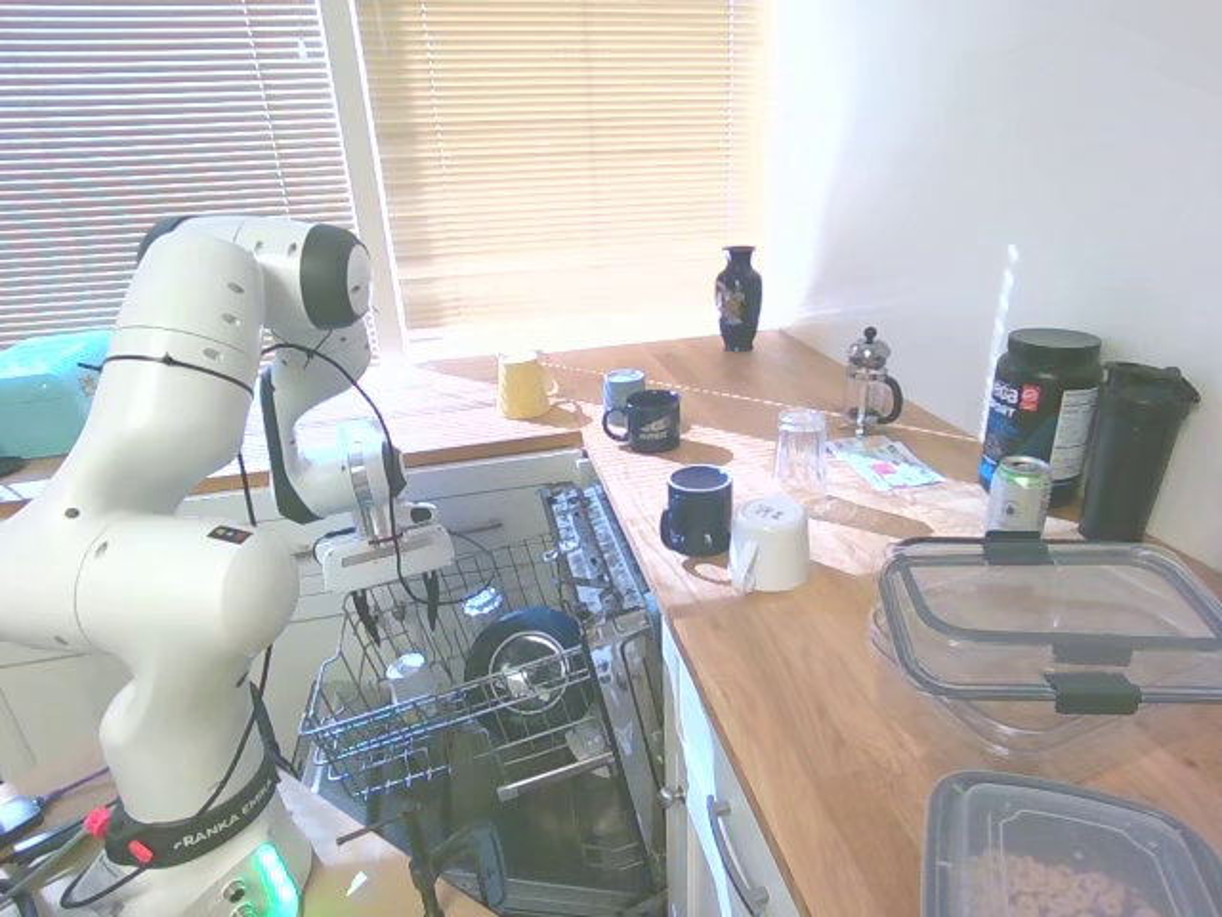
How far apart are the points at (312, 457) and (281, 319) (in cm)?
35.2
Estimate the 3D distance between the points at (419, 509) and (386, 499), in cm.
10.6
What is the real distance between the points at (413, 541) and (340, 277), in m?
0.564
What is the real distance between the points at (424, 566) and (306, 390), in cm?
38.8
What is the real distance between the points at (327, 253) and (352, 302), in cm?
5.2
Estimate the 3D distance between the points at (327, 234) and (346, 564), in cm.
59.0
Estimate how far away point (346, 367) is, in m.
0.890
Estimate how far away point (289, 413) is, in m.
0.925
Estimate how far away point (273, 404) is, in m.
0.915
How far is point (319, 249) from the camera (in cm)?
69.8
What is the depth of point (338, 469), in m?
1.031
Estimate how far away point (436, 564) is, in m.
1.194
